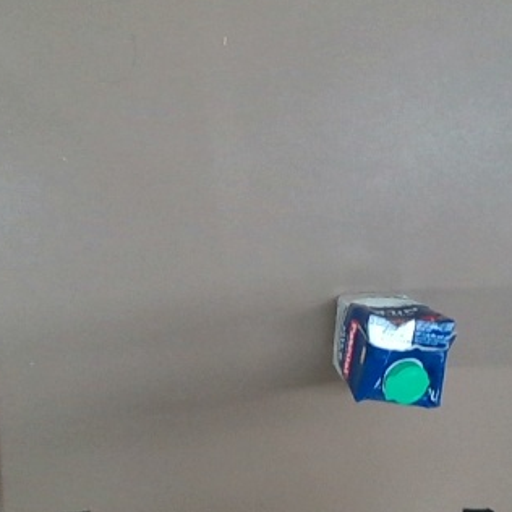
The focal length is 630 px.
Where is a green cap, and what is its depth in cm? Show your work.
Position in the image: (405, 383)
Endpoints: (384, 376), (428, 386)
Apparent size = √((428 − 384)² + (386 − 376)²) = 45 px
Actual size ≈ 3.3 cm
Distance from the camera = focal length × actual size / apparent size = 630 × 3.3 / 45 = 46.2 cm
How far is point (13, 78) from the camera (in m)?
0.643
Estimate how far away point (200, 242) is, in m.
0.653
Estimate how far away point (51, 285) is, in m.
0.670
